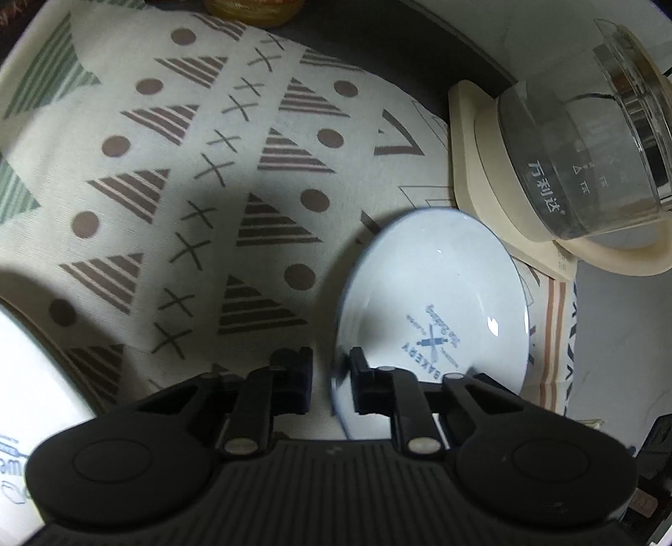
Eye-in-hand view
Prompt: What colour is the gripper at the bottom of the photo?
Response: The gripper is black.

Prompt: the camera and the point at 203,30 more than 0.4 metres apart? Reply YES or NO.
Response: NO.

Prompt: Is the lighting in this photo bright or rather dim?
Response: Rather dim

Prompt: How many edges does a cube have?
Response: A cube has twelve edges.

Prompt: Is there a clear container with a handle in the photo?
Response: Yes, there is

